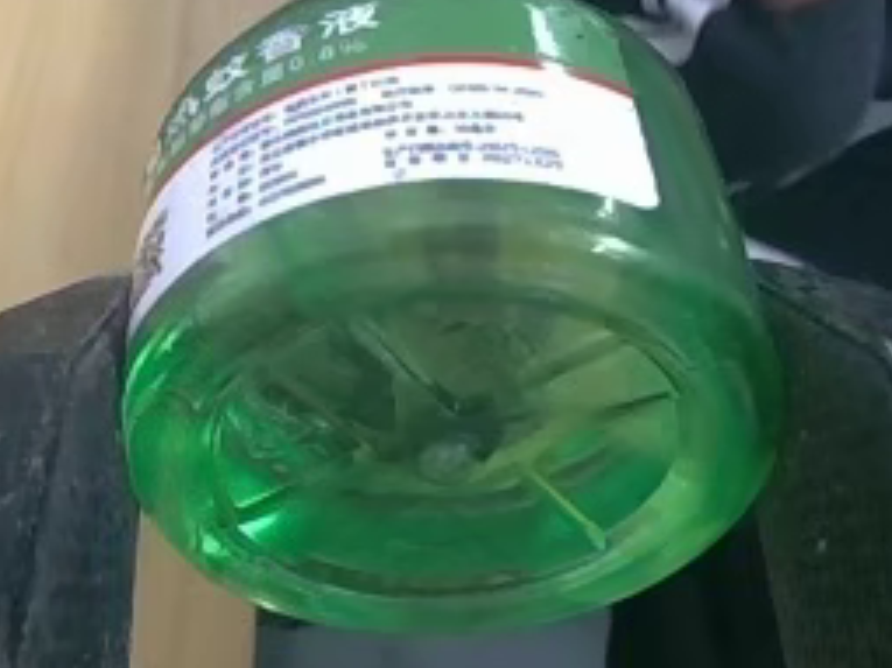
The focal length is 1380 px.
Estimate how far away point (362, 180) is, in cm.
8.4
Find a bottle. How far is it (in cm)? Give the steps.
Location: (452, 372)
Edges: (134, 278), (750, 278)
Size in the image = 750 − 134 = 616 px
Physical size ≈ 3.9 cm
Depth = focal length × physical size ÷ size in the image = 1380 × 3.9 ÷ 616 = 8.7 cm
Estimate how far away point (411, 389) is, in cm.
9.0
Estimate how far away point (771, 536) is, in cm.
9.1
